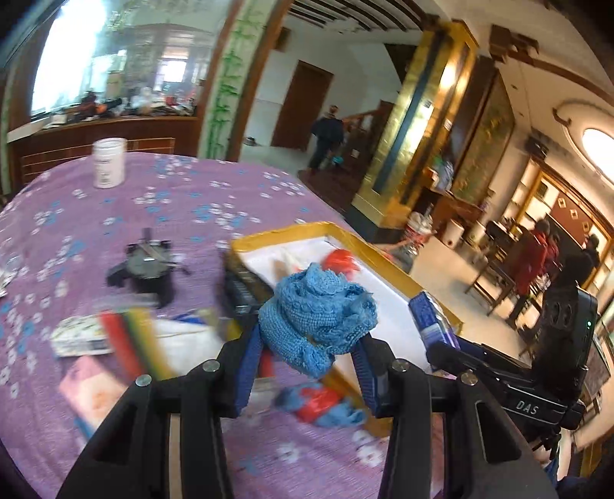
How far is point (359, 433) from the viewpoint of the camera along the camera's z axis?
18.6cm

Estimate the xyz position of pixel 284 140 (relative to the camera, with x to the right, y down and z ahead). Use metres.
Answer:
(-0.464, -2.572, 4.695)

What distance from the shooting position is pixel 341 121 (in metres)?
2.842

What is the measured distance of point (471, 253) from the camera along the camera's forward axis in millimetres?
3491

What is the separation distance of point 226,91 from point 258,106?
3.542 meters

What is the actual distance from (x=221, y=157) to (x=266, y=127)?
363.8cm

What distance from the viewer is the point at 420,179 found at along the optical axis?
2.081 m

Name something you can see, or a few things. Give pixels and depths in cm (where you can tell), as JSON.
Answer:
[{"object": "tabletop", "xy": [184, 199], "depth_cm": 44.9}, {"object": "tissue pack", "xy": [433, 318]}]

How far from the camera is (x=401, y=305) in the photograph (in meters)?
0.371

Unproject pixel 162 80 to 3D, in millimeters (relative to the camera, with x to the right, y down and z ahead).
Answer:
(-754, -933, 791)

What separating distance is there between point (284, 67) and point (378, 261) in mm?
4958

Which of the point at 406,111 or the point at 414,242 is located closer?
the point at 406,111

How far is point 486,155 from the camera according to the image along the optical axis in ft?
9.648

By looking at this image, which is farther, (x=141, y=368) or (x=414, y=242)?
(x=414, y=242)

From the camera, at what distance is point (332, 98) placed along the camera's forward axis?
4.404 m

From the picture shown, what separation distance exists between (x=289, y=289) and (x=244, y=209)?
0.428 m

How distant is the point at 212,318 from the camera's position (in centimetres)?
22.1

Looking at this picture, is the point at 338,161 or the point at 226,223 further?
the point at 338,161
